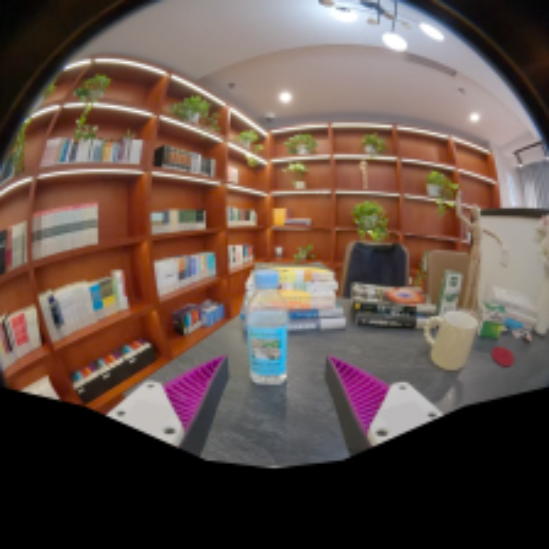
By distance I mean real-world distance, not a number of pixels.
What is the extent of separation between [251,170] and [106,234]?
6.571ft

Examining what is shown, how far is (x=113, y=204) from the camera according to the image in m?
1.058

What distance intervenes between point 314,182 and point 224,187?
1183mm

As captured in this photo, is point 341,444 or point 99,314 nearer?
point 341,444

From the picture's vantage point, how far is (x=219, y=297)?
207.3 centimetres

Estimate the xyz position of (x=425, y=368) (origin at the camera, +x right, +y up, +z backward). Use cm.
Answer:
(26.2, -16.7, -27.6)

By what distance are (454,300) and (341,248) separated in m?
2.096

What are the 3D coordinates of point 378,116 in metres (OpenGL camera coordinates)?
(1.199, 1.830, -1.746)

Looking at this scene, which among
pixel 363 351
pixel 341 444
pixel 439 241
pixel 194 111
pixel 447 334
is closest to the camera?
pixel 341 444

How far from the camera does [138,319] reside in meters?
1.338

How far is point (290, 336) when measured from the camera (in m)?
0.427

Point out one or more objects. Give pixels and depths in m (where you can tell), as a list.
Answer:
- cream cup (452, 339): 0.249 m
- grey table (283, 422): 0.213 m
- dark box (386, 310): 0.465 m
- white bag (515, 300)
- clear water bottle (268, 336)

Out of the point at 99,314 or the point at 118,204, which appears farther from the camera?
the point at 118,204

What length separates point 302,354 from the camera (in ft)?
1.206

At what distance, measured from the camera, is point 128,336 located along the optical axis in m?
1.241

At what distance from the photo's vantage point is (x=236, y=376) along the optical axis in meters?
0.304

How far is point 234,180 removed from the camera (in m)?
2.067

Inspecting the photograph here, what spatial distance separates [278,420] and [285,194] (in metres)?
2.639
